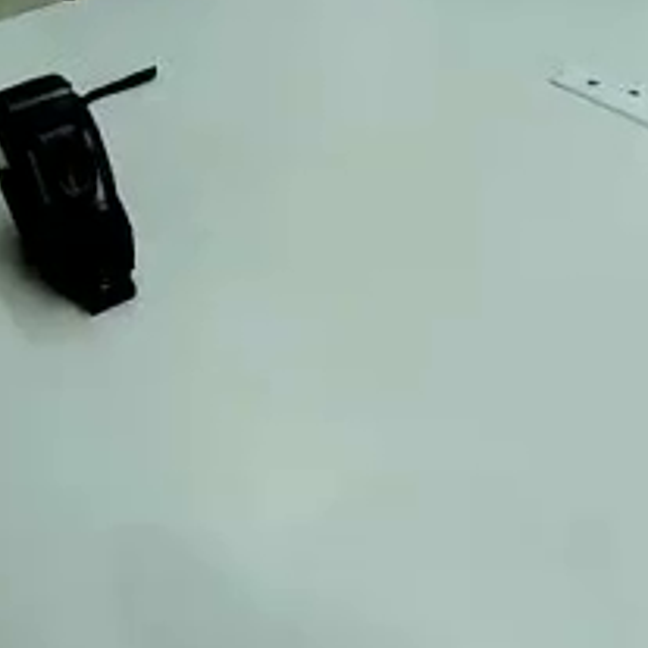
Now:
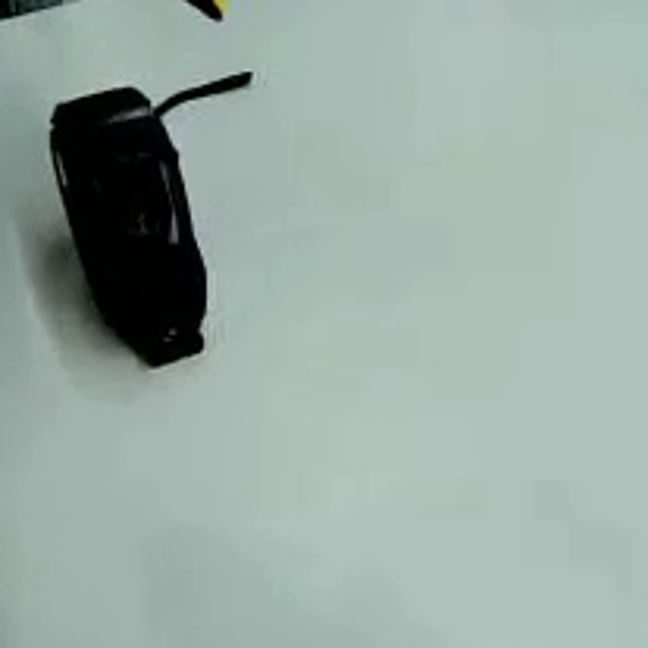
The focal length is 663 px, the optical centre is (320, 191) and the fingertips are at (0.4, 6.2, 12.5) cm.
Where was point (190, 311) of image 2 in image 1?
[121, 265]
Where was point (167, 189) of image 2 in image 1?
[92, 152]
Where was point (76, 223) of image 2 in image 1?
[14, 205]
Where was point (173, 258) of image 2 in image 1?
[103, 223]
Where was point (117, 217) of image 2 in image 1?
[50, 181]
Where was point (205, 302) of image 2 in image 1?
[134, 260]
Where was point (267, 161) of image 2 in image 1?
[179, 142]
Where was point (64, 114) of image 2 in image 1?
out of view
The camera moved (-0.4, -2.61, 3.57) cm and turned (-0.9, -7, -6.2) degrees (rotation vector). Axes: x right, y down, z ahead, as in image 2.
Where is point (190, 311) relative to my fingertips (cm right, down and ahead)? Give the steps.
Same point in image 1: (121, 265)
Lens distortion: small
With the camera's turn undone = (121, 265) rotated by (0.9, 7, 6.2) degrees = (201, 236)
Shift in y = 236 − 311 = -75 px
Pixels from centre = 236 − 191 = 45 px
Depth = (focal length × move down − pixels from centre × move ahead) / shift = (663 × (-2.61) − 45 × 3.57) / (-75) = (-1730.43 − 160.65) / (-75) = -1891.08 / (-75) = 25.2 cm
Right of the camera ≈ -5.1 cm
Down from the camera ≈ 4.7 cm
Offset = (right, down, depth) − fingertips = (-5.1, 4.7, 25.2) − (0.4, 6.2, 12.5) = (-5.5, -1.5, 12.7) cm
Between the fingers? no
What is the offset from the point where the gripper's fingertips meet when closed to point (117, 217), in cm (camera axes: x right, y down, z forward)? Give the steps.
Same point in image 1: (50, 181)
Lens distortion: noticeable, but triangulation still works here
With the camera's turn undone = (50, 181) rotated by (0.9, 7, 6.2) degrees = (143, 148)
Shift in y = 148 − 217 = -69 px
Pixels from centre = 148 − 191 = -43 px
Depth = (focal length × move down − pixels from centre × move ahead) / shift = (663 × (-2.61) − (-43) × 3.57) / (-69) = (-1730.43 − (-153.51)) / (-69) = -1576.92 / (-69) = 22.9 cm
Right of the camera ≈ -7.3 cm
Down from the camera ≈ 0.9 cm
Offset = (right, down, depth) − fingertips = (-7.3, 0.9, 22.9) − (0.4, 6.2, 12.5) = (-7.7, -5.3, 10.4) cm
Between the fingers? no
